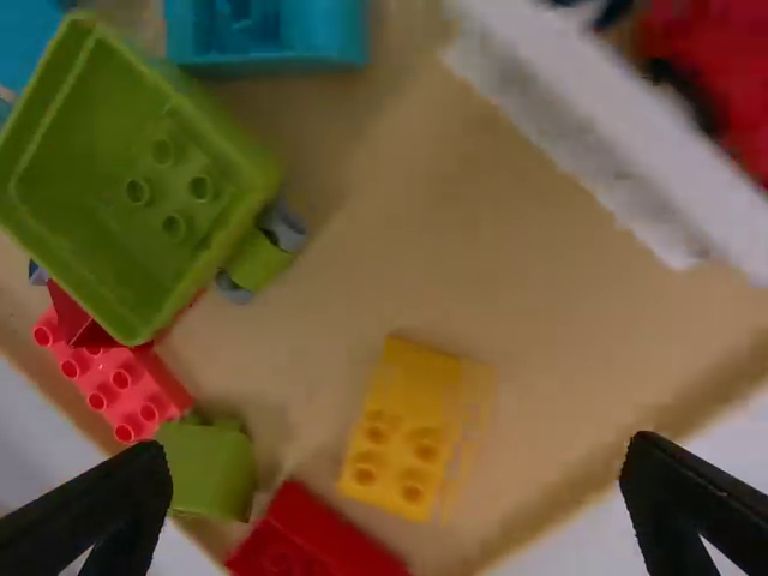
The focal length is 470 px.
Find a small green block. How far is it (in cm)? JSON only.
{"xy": [210, 469], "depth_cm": 17.3}
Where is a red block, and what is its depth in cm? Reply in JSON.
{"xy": [313, 541], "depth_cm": 17.4}
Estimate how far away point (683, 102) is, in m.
0.119
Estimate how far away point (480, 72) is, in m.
0.144
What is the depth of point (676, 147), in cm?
10.9
